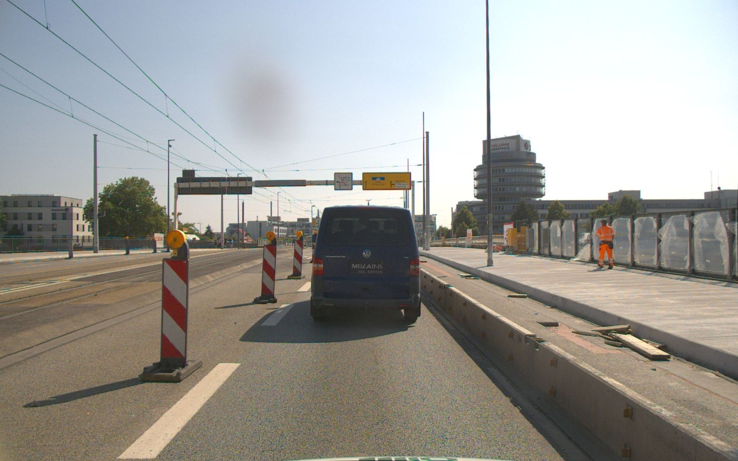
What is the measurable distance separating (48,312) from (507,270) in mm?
15542

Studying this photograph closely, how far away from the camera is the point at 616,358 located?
7.83m

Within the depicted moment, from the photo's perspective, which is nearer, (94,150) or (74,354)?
(74,354)

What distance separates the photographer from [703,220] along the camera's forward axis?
1792 centimetres

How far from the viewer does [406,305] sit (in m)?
9.76

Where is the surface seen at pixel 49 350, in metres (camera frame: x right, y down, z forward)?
(-4.11, 1.49, 7.85)

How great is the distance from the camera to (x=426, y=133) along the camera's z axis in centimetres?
5323

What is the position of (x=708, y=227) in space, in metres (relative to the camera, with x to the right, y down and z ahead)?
(9.41, 0.02, 17.48)

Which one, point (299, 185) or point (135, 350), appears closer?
point (135, 350)

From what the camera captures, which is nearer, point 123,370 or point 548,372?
point 548,372

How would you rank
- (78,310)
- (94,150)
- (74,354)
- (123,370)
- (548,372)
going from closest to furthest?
(548,372)
(123,370)
(74,354)
(78,310)
(94,150)

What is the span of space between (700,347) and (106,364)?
7414 mm

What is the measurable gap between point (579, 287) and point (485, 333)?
7.83m

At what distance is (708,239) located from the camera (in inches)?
703

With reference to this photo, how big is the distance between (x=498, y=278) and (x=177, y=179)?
204 ft

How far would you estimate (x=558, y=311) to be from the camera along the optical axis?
13074mm

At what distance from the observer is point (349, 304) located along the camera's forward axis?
969 cm

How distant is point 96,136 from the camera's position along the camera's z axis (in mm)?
53506

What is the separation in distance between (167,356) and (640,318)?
24.3 feet

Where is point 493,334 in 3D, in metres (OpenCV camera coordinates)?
(1.53, 1.32, 7.97)

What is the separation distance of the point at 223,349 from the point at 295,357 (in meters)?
1.13

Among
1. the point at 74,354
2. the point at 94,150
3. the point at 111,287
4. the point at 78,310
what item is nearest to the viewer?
the point at 74,354

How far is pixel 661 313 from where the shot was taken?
418 inches
